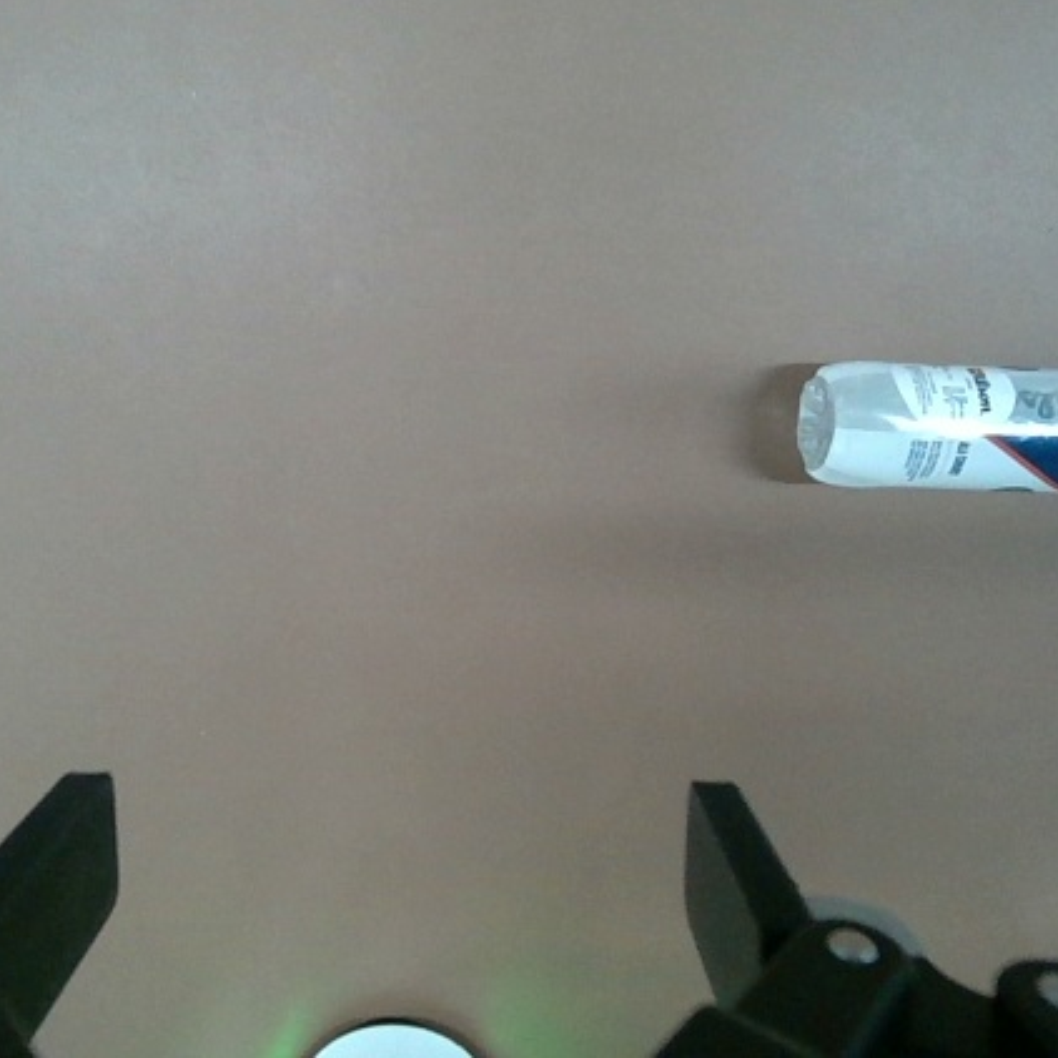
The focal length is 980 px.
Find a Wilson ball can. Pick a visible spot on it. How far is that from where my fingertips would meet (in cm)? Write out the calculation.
Where the fingertips would meet: at (403, 834), depth: about 16.4 cm
Wilson ball can: at (876, 424), depth: about 54.6 cm
Ahead = object depth - fingertip depth = 54.6 - 16.4 = 38.2 cm
Right of the fingertips: about 24.2 cm
Down from the fingertips: about -8.6 cm
Total distance = sqrt(ahead^2 + right^2 + down^2) = sqrt(38.2^2 + 24.2^2 + (-8.6)^2) = 46.0 cm
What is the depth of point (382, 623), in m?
0.64
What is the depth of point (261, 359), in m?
0.60
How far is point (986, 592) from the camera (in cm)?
64.4
